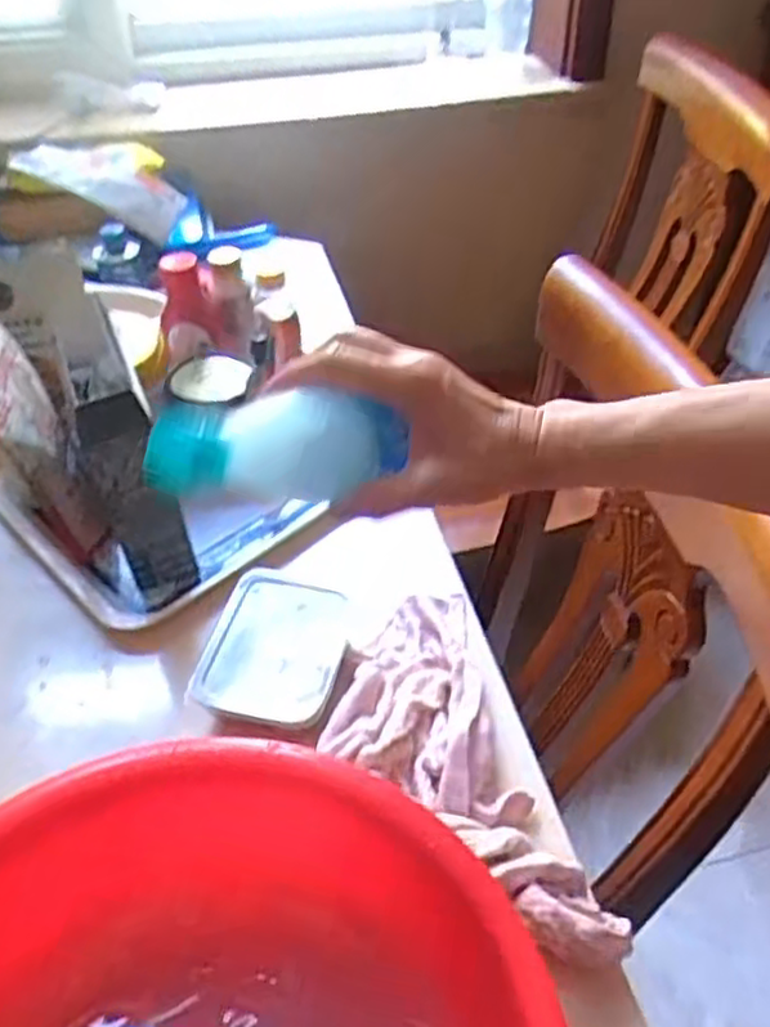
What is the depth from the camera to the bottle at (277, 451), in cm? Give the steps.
Opposite edges: (147, 444), (409, 444)
Real size across the view ≈ 12.6 cm
Size in the image = 409 - 147 = 262 px
Focal length ≈ 840 px
Distance = focal length · real size / size in the image = 840 · 12.6 / 262 = 40.4 cm
